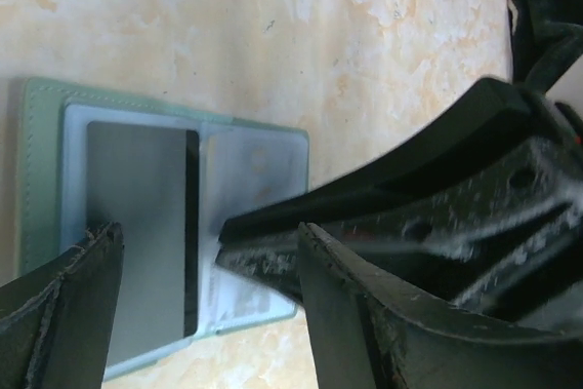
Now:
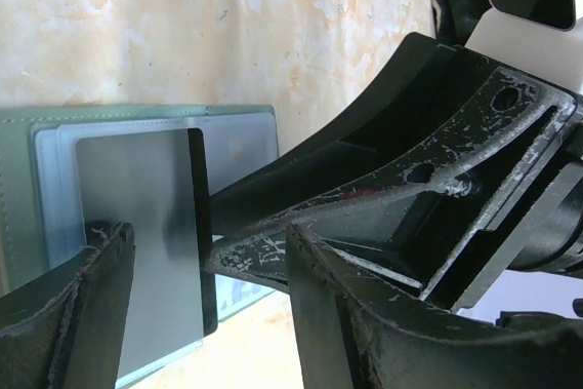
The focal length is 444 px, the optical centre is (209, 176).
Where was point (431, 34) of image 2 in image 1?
[505, 40]
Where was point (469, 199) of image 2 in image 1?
moved
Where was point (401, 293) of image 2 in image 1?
on the gripper
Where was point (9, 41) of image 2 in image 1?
[67, 55]
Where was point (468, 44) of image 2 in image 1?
moved
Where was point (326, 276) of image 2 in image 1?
on the gripper
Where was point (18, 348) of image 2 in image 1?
on the gripper
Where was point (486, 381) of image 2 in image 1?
on the gripper
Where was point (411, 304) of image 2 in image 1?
on the gripper
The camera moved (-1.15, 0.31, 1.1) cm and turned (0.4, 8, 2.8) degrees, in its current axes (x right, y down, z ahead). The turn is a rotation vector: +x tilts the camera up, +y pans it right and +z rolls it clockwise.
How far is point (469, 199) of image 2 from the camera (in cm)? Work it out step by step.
Match in image 1: it moved, so can't triangulate
Depth ≈ 14.8 cm
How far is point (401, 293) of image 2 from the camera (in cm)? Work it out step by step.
Match in image 1: it moves with the camera, so can't triangulate
Depth ≈ 8.9 cm
